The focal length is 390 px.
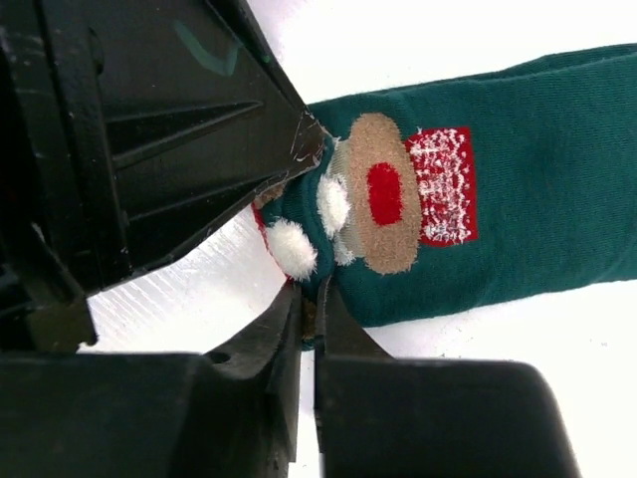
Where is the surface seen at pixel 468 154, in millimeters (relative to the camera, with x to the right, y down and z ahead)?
(49, -28, 135)

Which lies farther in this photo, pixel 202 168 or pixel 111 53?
pixel 202 168

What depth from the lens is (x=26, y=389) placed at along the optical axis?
1.27 inches

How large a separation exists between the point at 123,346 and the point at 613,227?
19.4 cm

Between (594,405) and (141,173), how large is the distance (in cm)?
19.8

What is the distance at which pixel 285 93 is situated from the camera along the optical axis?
10.5 cm

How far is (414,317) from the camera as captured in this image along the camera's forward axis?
0.15 m

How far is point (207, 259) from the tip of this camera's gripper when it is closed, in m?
0.04

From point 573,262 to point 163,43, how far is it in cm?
14.7

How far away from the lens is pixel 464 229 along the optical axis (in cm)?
14.0

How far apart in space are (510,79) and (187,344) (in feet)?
0.52

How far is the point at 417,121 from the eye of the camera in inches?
5.25

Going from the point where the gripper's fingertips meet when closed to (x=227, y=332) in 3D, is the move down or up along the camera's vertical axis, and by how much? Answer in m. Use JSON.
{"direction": "down", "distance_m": 0.020}

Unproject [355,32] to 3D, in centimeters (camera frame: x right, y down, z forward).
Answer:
(1.1, -7.4, 14.0)

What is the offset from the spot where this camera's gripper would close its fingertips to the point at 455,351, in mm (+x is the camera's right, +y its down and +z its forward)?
(59, 29, 13)

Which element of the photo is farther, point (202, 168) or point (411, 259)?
point (411, 259)

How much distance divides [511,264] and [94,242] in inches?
5.20

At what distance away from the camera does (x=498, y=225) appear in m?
0.14

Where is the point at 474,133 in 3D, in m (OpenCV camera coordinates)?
(0.051, -0.035, 0.134)

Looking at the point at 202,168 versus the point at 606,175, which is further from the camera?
the point at 606,175

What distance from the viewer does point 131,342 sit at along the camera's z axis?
6.29 inches

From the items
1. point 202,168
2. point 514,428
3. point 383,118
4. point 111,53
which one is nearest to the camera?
point 514,428

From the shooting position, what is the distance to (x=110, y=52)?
2.64 inches

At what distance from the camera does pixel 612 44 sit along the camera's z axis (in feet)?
0.47

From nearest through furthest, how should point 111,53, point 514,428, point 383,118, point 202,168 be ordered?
point 514,428
point 111,53
point 202,168
point 383,118

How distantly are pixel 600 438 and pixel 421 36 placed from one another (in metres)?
0.19

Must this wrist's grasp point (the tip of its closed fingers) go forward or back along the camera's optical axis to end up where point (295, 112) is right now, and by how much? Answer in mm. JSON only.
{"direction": "back", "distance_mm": 37}
